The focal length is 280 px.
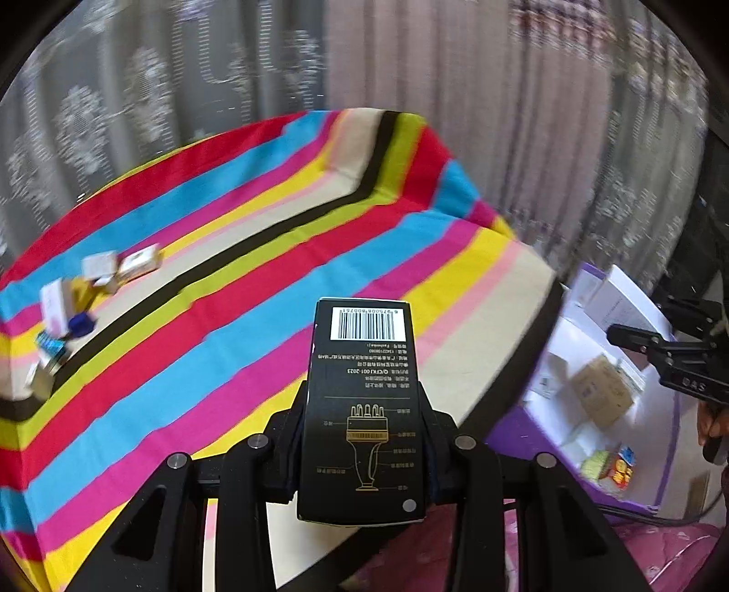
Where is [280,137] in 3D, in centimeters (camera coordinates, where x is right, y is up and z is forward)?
(-16.9, 36.6, 50.0)

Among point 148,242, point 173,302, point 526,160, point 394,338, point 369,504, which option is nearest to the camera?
point 369,504

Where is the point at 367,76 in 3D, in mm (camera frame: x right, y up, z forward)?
(15, 469, 421)

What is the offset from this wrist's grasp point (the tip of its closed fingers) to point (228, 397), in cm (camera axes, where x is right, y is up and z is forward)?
(-11.6, -4.3, 9.1)

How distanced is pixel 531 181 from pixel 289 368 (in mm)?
894

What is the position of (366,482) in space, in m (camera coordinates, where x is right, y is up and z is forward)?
(0.002, -0.051, 0.072)

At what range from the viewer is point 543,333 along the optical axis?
257 mm

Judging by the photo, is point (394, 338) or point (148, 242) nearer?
point (394, 338)

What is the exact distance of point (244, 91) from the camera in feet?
1.456

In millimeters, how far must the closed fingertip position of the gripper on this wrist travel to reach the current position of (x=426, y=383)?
117

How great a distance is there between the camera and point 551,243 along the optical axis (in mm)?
769

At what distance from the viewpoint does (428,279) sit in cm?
31.9

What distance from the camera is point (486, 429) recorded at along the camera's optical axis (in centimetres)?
19.5

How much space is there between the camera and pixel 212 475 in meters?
0.064

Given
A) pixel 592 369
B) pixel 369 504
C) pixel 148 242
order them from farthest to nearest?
1. pixel 148 242
2. pixel 592 369
3. pixel 369 504

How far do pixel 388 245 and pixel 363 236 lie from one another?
0.131 ft

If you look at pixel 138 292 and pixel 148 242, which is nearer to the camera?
pixel 138 292

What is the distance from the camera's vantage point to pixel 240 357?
0.250 m

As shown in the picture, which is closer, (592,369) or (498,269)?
(592,369)

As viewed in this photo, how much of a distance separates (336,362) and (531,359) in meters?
0.227

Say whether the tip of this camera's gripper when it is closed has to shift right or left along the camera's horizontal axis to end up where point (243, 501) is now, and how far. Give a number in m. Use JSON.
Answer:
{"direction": "left", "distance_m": 0.027}

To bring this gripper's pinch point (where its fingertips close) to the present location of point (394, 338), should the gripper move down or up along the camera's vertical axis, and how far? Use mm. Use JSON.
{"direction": "up", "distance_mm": 24}

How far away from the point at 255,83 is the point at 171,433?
2.208ft

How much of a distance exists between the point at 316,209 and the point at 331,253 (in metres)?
0.137

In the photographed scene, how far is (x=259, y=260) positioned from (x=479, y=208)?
1.063 ft

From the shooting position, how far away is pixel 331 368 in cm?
9.8

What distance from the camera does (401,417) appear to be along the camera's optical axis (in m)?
0.087
